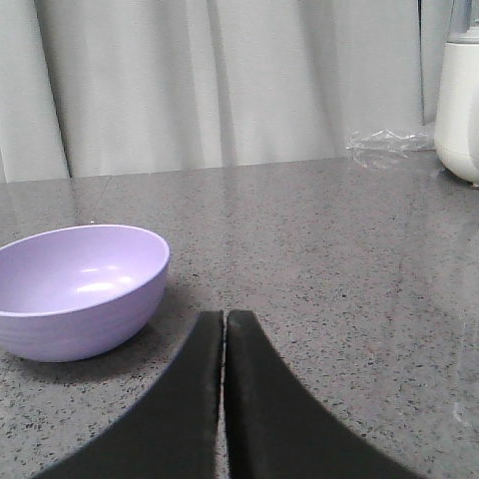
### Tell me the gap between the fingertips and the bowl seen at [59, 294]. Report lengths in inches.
11.1in

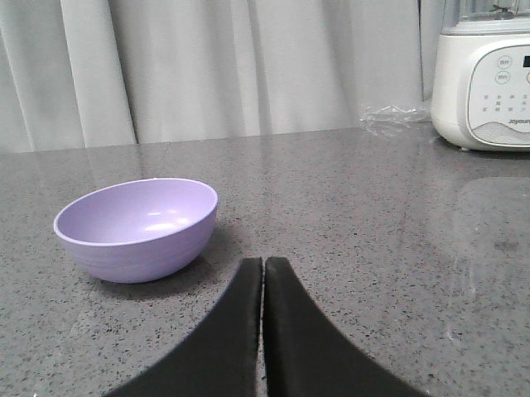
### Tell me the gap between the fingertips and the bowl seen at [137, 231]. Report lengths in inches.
11.9in

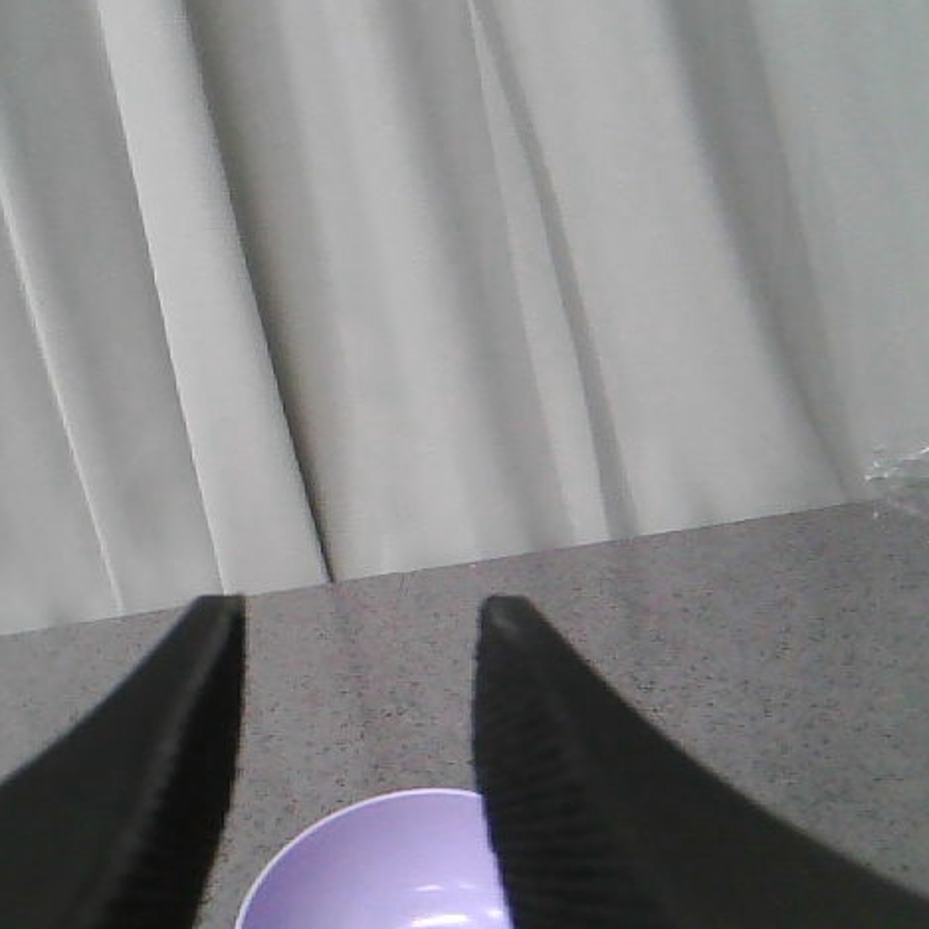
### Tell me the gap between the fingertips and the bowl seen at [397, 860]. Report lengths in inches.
13.9in

